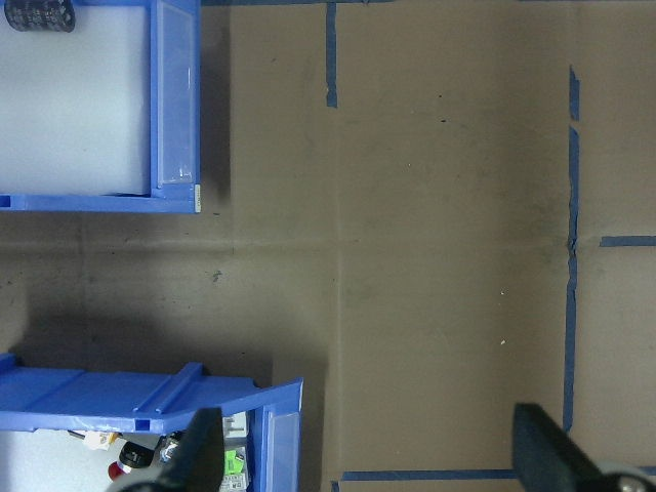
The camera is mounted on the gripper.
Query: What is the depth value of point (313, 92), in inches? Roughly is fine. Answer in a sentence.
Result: That's 18 in.
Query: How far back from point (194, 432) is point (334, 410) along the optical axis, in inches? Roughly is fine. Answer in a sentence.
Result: I'd say 14 in.
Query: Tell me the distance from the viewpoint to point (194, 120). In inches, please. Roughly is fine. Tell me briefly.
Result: About 17 in.
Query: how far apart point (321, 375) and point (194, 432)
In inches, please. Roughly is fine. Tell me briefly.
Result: Approximately 14 in.
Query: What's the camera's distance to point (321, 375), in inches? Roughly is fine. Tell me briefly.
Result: Looks like 19 in.
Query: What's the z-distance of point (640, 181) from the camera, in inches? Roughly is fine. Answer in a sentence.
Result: That's 18 in.
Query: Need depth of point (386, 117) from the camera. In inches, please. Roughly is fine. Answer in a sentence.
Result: It's roughly 18 in from the lens.
